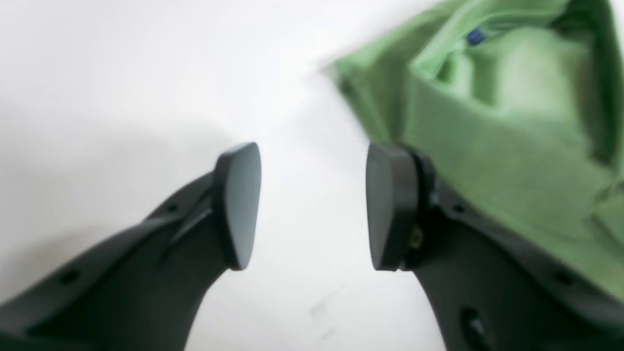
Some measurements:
Give me the depth of the spot at pixel column 483, row 270.
=> About 66 mm.
50 mm — is the spot at pixel column 225, row 177 closer than that to the camera? Yes or no?
=> No.
Need depth of the spot at pixel column 617, row 181 from the camera.
=> About 210 mm.
Work out how far the spot at pixel column 313, row 89 is from the camera's viewpoint.
=> The depth is 218 mm.
What distance is the spot at pixel column 317, row 209 from the camera at?
=> Maybe 207 mm.
How much distance separates the camera from the spot at pixel column 139, row 35?
=> Depth: 213 mm.
